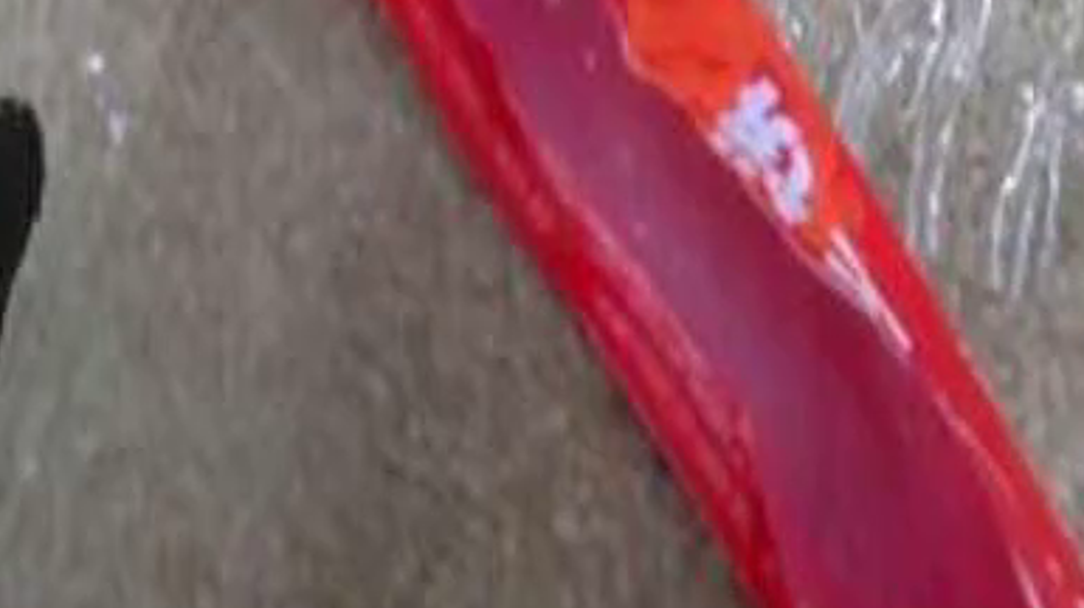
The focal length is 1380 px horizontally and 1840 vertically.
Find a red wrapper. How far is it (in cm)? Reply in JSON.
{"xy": [719, 271], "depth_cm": 15.8}
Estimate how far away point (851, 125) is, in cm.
18.2
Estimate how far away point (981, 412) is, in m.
0.153
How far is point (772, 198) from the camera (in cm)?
15.0
